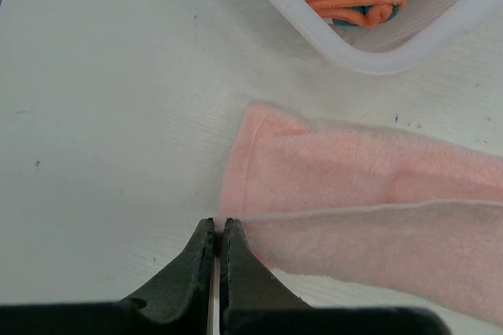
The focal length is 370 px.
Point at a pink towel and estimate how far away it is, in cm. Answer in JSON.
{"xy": [468, 256], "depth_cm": 25.8}
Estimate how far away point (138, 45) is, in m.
0.315
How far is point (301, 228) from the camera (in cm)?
26.9
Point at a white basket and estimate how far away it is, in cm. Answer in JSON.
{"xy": [444, 17], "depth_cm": 18.8}
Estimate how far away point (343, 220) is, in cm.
26.3
